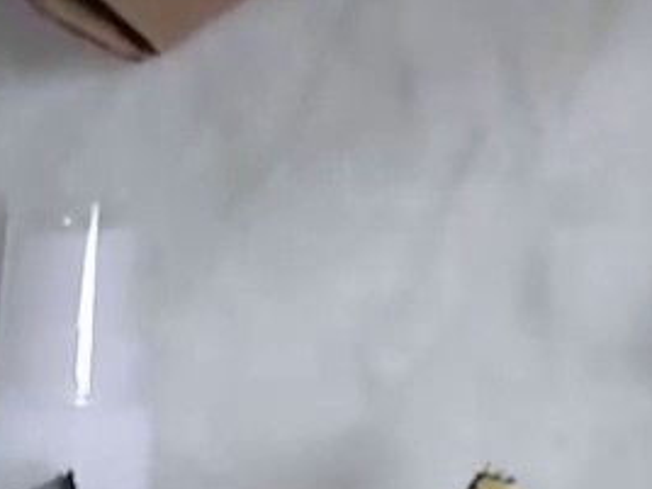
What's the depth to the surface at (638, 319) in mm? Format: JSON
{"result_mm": 148}

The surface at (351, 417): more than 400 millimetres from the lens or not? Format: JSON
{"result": false}

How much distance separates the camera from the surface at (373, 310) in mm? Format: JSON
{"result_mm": 150}

